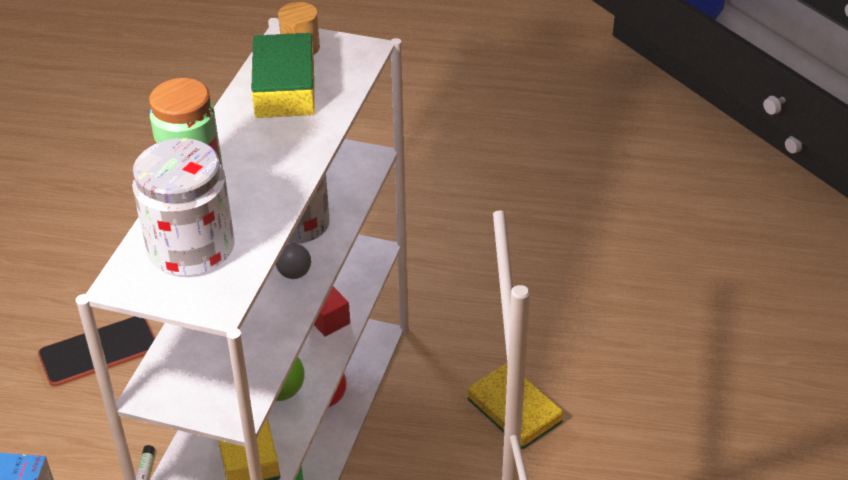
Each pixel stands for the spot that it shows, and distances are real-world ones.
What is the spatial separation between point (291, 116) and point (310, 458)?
49.0cm

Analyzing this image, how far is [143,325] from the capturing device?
1.88m

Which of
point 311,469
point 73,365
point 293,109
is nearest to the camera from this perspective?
point 293,109

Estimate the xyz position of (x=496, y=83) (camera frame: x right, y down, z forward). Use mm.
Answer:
(125, -270, 2299)

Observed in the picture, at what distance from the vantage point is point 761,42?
2.17m

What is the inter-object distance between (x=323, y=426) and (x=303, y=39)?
0.54 m

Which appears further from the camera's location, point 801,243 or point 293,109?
point 801,243

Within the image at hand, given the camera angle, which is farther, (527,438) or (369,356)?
(369,356)

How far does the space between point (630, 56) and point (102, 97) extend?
0.92 metres

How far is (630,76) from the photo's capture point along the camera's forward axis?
2.31 m

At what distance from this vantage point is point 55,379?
180.8cm

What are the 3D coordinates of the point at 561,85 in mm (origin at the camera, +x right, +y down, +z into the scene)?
(236, -265, 2293)

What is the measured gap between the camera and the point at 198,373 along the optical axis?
4.559 ft

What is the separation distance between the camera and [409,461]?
1711 mm

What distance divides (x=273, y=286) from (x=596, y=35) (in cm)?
111.8

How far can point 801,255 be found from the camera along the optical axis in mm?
1981

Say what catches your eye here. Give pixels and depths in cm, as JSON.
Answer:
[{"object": "ball", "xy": [294, 261], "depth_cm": 146.2}]

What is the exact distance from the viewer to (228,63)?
2350mm
